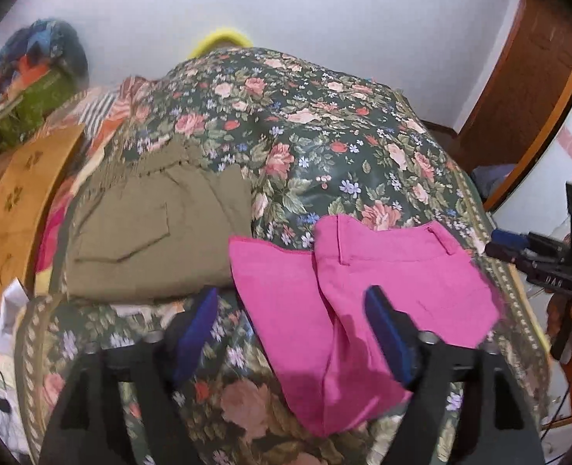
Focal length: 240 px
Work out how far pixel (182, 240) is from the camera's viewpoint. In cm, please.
21.5 cm
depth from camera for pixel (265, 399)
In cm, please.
14.4 cm
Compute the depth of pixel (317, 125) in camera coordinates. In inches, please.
13.8 in
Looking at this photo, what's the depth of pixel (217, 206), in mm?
249 mm
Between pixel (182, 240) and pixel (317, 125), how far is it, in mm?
269 mm
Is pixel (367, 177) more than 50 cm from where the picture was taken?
No
